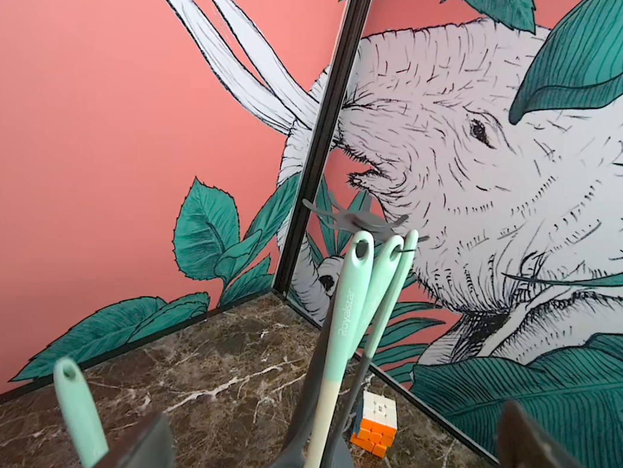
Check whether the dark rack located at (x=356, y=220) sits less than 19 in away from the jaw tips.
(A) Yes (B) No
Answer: A
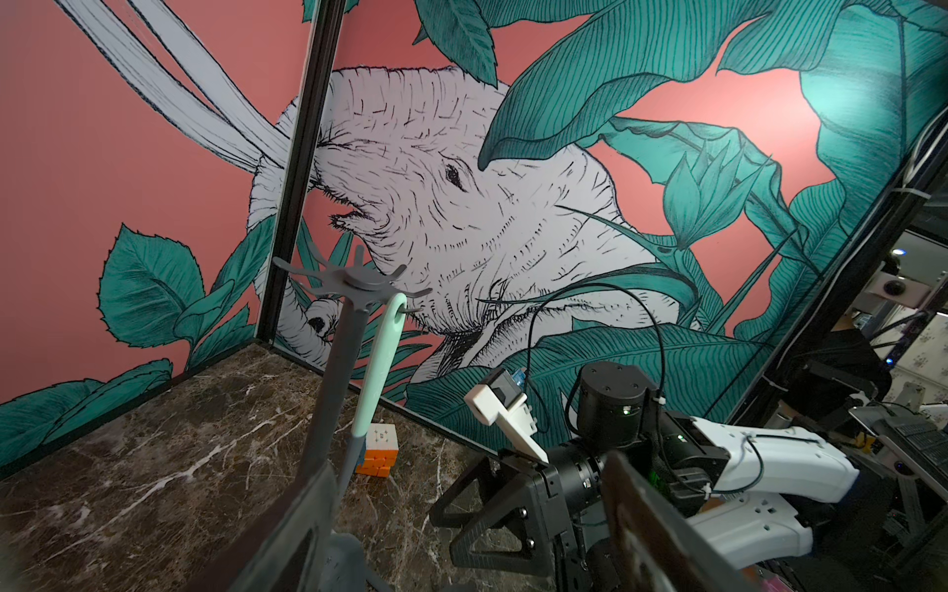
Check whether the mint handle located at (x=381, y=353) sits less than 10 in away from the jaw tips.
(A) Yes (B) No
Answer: A
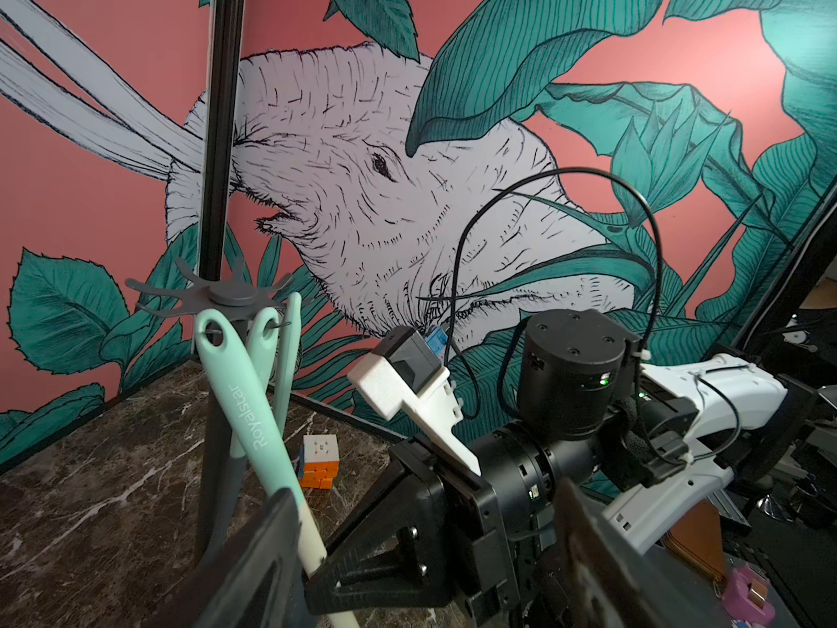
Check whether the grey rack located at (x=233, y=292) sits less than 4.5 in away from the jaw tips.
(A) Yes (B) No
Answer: B
